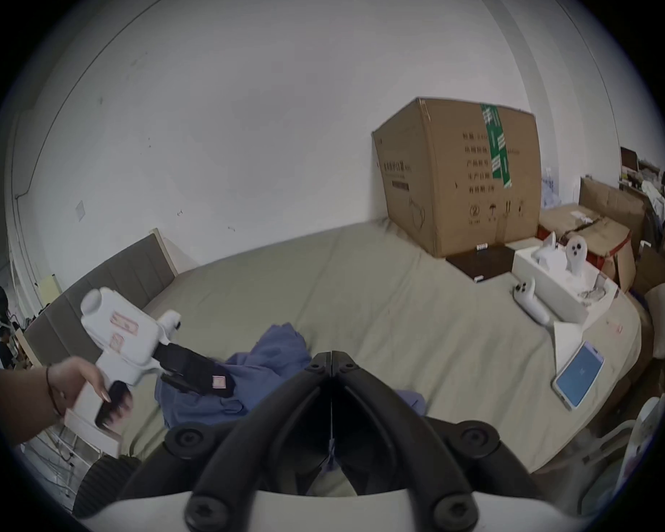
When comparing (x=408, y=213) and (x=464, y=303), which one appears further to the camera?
(x=408, y=213)

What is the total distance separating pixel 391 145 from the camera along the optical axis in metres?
0.750

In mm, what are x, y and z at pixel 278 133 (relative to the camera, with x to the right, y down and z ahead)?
(-286, -715, 938)

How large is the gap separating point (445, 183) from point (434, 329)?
1.357 ft

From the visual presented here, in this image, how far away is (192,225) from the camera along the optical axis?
1120 mm

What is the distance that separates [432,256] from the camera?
0.629m

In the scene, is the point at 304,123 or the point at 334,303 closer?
the point at 334,303

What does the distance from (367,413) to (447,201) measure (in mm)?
627

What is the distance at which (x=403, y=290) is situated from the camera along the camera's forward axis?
19.91 inches

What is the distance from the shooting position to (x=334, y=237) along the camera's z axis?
101.3 centimetres

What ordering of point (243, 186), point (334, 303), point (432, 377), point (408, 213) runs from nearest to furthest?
point (432, 377), point (334, 303), point (408, 213), point (243, 186)

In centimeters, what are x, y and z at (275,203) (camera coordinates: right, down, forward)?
(-32.5, -35.9, 110.6)

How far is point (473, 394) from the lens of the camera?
0.735ft

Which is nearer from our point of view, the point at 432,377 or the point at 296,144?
the point at 432,377

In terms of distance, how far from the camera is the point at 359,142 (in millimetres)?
981

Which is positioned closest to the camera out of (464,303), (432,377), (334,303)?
(432,377)

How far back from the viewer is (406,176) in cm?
70.2

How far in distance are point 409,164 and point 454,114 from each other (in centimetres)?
24.8

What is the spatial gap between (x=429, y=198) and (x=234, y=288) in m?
0.776

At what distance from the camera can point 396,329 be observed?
1.300 ft

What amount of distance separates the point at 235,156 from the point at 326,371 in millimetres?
1234

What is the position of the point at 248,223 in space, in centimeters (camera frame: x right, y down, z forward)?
(-50.2, -25.6, 114.6)

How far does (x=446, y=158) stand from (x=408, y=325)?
0.469 meters
